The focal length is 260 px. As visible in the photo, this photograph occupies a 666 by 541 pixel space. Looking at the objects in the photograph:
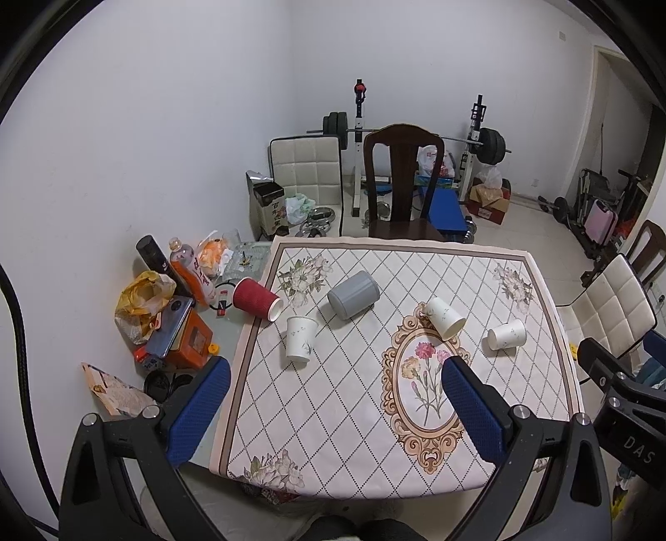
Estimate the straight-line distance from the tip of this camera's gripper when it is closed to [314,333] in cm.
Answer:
42.8

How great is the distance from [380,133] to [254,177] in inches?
25.26

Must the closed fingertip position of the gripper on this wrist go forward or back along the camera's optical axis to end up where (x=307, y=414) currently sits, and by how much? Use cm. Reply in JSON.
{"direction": "forward", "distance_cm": 34.2}

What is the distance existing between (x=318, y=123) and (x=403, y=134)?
1.20 m

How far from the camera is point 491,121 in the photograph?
1.70 m

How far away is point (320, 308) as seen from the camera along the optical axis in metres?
0.64

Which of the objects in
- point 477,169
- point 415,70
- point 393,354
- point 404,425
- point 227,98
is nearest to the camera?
point 404,425

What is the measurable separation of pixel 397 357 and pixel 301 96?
7.096 feet

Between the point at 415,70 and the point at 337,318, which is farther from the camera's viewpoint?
the point at 415,70

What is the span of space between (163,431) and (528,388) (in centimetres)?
68.6

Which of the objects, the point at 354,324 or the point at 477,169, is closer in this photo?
the point at 354,324

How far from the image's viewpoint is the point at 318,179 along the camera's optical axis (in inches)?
54.18

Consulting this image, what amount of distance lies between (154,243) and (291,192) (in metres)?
1.06

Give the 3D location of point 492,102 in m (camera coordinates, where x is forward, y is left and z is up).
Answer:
(1.547, -1.422, 1.630)

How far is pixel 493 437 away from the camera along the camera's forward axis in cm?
6.5

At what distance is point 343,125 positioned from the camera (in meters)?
1.70

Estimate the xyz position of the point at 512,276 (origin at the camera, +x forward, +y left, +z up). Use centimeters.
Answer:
(67.0, -56.3, 1.9)

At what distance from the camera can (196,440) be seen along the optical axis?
77 mm

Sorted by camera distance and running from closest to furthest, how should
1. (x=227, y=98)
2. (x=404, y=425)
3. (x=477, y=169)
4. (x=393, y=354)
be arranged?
(x=404, y=425) < (x=393, y=354) < (x=227, y=98) < (x=477, y=169)

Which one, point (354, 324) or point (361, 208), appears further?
point (361, 208)

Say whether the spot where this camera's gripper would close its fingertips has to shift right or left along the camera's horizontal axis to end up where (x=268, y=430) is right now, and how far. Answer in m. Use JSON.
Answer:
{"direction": "left", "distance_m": 0.135}

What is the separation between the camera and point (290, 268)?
29.00 inches

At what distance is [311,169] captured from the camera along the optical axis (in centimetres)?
134.3

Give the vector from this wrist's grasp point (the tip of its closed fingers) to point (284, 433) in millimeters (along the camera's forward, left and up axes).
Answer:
(315, 101, -270)

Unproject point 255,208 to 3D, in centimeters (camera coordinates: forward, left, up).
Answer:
(118.8, 39.1, 36.5)

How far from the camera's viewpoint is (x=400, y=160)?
1153 millimetres

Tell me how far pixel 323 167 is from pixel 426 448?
53.65 inches
